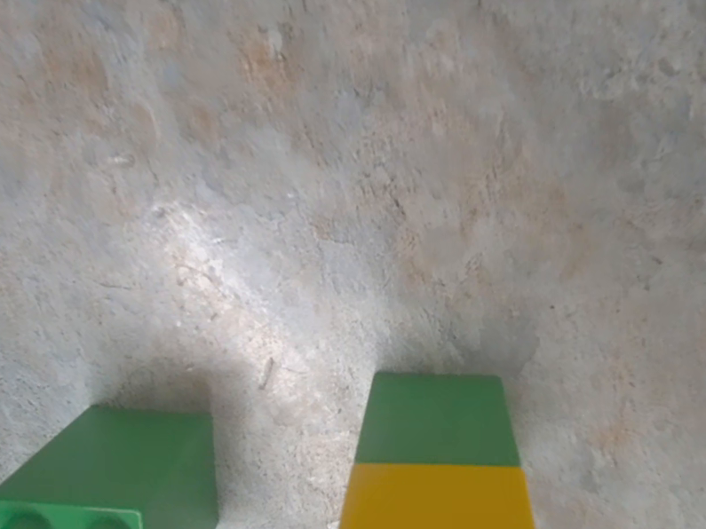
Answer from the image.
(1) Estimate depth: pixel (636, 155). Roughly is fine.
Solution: About 13 cm.
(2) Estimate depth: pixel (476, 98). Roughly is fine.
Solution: About 13 cm.
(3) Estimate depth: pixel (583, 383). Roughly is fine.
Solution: About 14 cm.
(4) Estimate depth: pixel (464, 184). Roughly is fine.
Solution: About 14 cm.
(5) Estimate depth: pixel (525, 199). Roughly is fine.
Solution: About 13 cm.
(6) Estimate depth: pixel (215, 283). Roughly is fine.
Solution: About 15 cm.
